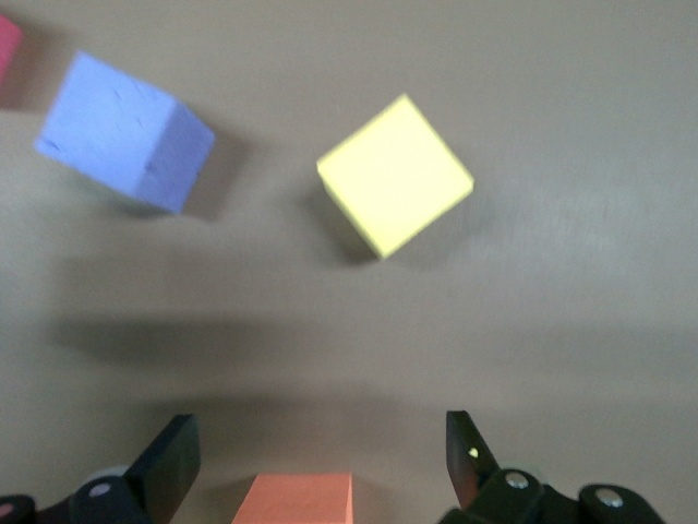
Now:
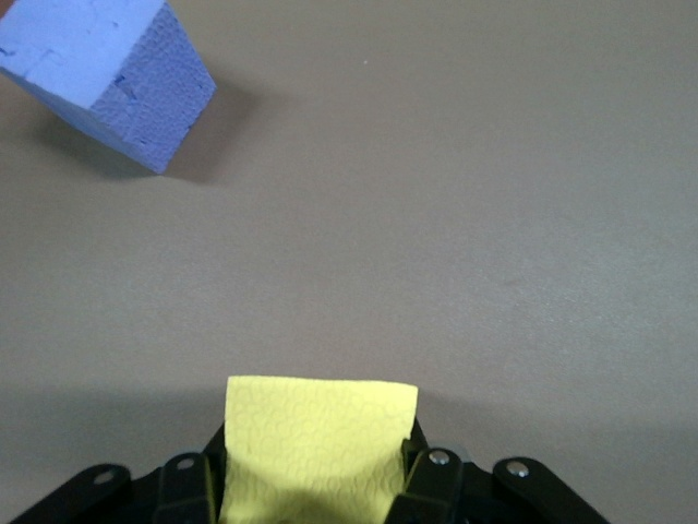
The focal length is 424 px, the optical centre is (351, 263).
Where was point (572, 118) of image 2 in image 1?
[502, 158]
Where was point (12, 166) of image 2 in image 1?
[57, 209]
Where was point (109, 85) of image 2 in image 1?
[141, 172]
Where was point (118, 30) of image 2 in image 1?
[142, 126]
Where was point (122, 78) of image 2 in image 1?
[149, 163]
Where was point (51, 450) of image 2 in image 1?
[126, 421]
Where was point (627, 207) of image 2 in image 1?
[539, 232]
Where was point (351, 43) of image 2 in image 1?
[325, 93]
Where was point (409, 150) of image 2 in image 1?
hidden
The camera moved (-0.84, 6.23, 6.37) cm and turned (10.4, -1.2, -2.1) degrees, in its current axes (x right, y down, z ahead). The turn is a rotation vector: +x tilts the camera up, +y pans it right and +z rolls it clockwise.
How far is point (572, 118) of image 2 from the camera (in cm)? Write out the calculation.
In image 1: (502, 158)
Lens distortion: small
With the camera's turn undone = (502, 158) rotated by (-10.4, 1.2, 2.1) degrees = (510, 242)
Parallax in y = 242 - 118 = 124 px
Pixels from centre = 242 - 263 = -21 px
Depth = (focal length × move down - pixels from centre × move ahead) / parallax = (424 × 6.23 - (-21) × 6.37) / 124 = (2641.52 - (-133.77)) / 124 = 2775.29 / 124 = 22.4 cm
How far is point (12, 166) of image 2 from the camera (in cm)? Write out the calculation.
In image 1: (57, 209)
Lens distortion: small
With the camera's turn undone = (57, 209) rotated by (-10.4, 1.2, 2.1) degrees = (73, 276)
Parallax in y = 276 - 166 = 110 px
Pixels from centre = 276 - 263 = 13 px
Depth = (focal length × move down - pixels from centre × move ahead) / parallax = (424 × 6.23 - 13 × 6.37) / 110 = (2641.52 - 82.81) / 110 = 2558.71 / 110 = 23.3 cm
